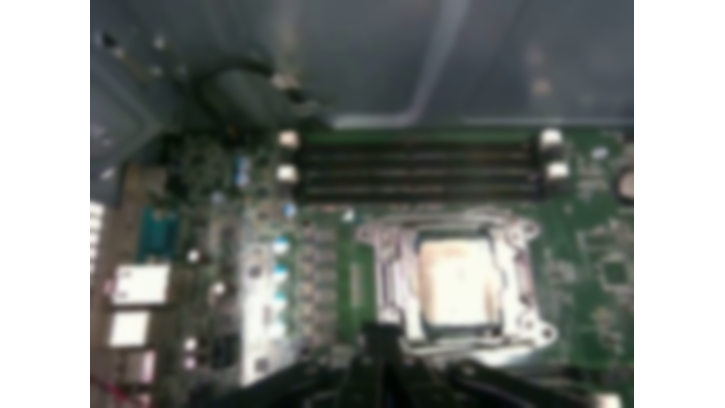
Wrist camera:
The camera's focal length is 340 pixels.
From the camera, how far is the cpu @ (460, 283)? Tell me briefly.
Depth: 17.4 cm.

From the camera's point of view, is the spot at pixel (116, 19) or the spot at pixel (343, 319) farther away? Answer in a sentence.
The spot at pixel (343, 319), it's more distant.

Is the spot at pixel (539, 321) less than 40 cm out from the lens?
Yes

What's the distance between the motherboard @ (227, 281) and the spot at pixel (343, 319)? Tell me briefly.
Somewhere around 6.4 cm.

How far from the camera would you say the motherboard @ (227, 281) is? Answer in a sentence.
The camera is 17.7 cm from the motherboard @ (227, 281).

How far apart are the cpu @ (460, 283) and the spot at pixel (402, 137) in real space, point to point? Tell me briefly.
Somewhere around 9.1 cm.

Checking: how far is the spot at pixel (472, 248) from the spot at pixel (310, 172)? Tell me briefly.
Straight line: 9.9 cm.

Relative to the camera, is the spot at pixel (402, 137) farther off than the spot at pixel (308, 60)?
Yes

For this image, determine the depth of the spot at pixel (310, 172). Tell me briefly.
Somewhere near 19.3 cm.

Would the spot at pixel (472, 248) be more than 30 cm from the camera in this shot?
No

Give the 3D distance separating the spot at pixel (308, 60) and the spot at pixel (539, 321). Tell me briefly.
Somewhere around 17.5 cm.

